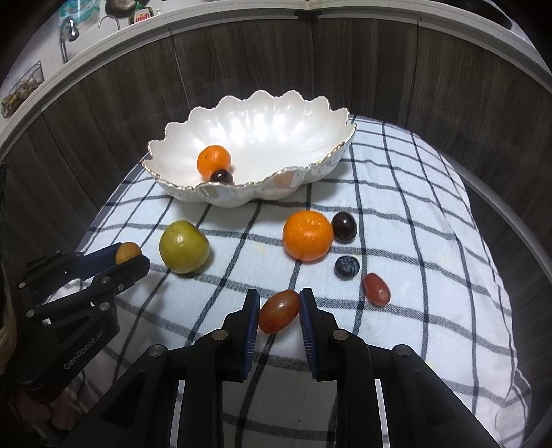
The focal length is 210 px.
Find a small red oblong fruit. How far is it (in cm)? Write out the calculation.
Pixel: (282, 307)
Edges: (260, 329), (297, 293)
Span in the image = √((297 - 260)² + (329 - 293)²) = 52 px
True span ≈ 2.9 cm
Distance = focal length × true span / span in the image = 210 × 2.9 / 52 = 11.7 cm
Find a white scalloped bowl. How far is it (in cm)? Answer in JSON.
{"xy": [284, 142], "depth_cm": 31.6}
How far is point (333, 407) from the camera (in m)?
0.11
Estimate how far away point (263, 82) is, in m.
0.53
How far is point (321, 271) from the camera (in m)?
0.18
